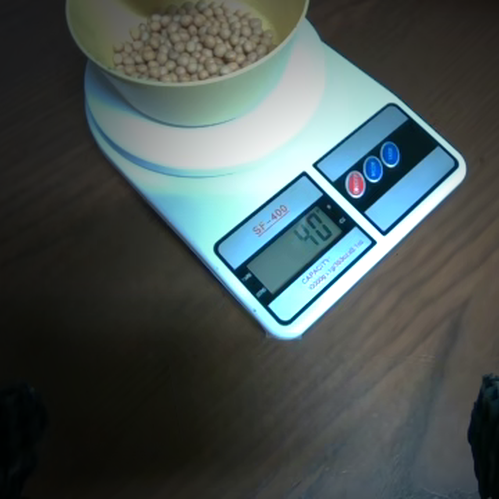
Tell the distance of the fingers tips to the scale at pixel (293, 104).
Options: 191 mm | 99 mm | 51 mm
191 mm
